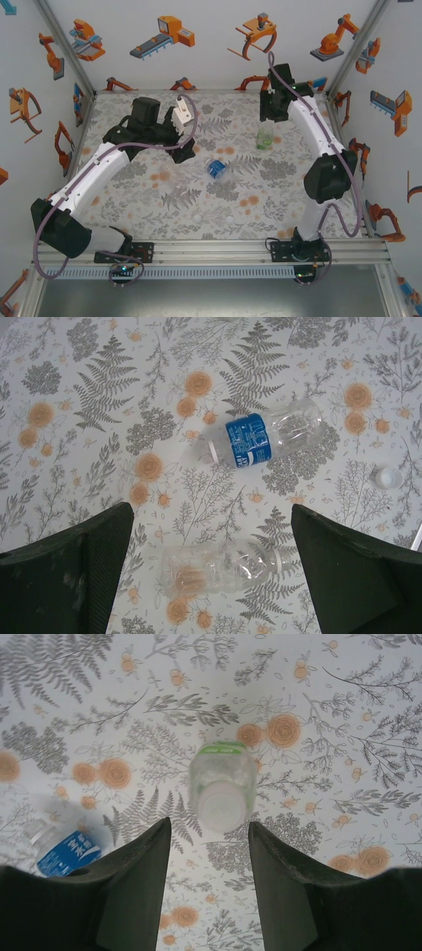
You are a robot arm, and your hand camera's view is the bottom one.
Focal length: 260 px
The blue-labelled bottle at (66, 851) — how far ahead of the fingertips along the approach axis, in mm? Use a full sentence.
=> The forward distance from the fingertips along the tool axis to the blue-labelled bottle at (66, 851) is 61 mm.
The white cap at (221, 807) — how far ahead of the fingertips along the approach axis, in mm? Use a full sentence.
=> The forward distance from the fingertips along the tool axis to the white cap at (221, 807) is 20 mm.
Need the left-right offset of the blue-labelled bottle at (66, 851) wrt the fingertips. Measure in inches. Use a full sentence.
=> The side offset from the fingertips to the blue-labelled bottle at (66, 851) works out to 6.8 in left.
